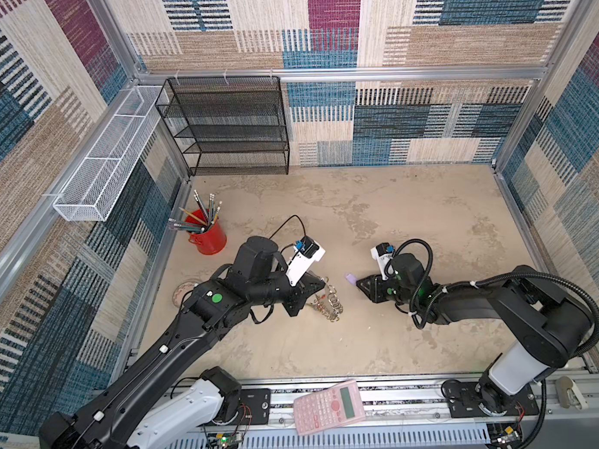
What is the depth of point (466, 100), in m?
1.063
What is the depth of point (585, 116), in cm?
84.1
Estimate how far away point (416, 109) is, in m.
1.090
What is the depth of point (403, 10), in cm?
84.0
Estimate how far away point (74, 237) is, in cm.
72.6
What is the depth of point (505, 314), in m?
0.494
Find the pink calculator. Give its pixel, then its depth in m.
(340, 405), 0.740 m
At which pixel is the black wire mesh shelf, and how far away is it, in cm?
(237, 125), 111.5 cm
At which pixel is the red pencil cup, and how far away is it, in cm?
(208, 234), 92.4 cm
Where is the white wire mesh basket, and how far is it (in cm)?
(87, 193), 71.3 cm
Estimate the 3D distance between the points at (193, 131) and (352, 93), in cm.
53.9
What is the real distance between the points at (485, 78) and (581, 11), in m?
0.261
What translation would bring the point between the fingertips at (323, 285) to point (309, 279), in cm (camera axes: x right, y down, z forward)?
-2.8, -2.8, -6.1
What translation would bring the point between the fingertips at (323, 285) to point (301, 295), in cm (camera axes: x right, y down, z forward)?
-4.0, -0.9, -10.3
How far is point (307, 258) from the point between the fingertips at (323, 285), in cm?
12.1
